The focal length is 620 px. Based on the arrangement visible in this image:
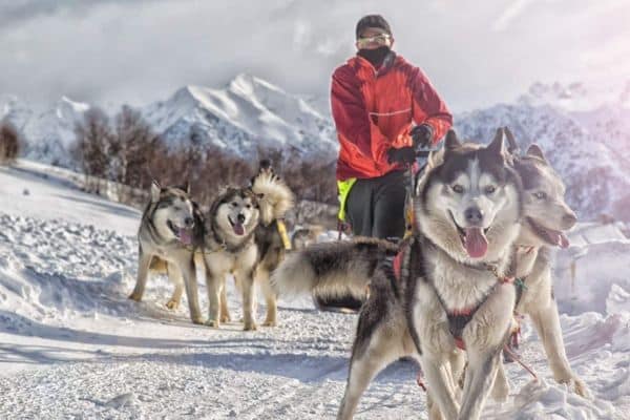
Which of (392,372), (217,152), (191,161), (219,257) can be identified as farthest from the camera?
(217,152)

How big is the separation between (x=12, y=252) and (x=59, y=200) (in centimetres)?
1044

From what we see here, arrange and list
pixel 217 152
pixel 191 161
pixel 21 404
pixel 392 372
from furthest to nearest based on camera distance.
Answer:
pixel 217 152, pixel 191 161, pixel 392 372, pixel 21 404

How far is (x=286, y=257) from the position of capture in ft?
11.2

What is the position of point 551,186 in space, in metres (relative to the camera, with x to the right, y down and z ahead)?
(1.28, -0.13, 3.37)

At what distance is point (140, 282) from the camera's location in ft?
22.2

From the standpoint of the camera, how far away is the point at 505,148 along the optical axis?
2816 mm

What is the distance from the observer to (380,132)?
14.5 feet

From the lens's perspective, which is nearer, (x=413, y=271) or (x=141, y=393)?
(x=413, y=271)

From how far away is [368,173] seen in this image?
4.52 m

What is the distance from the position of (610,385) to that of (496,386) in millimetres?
680

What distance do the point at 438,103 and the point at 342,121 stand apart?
26.7 inches

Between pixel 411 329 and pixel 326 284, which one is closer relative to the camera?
pixel 411 329

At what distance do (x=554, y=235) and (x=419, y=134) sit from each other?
1.05 metres

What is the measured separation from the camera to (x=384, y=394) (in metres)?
3.73

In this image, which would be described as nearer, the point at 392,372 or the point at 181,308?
the point at 392,372

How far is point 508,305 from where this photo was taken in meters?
2.51

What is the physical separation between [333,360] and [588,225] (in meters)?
13.0

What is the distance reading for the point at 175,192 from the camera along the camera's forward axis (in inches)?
273

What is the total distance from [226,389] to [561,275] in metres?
5.15

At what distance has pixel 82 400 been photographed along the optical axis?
3367 mm

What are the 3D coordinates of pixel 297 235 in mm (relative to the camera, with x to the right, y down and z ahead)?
(-239, 355, 8625)

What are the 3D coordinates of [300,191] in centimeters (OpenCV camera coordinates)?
(-78, -101, 3425)
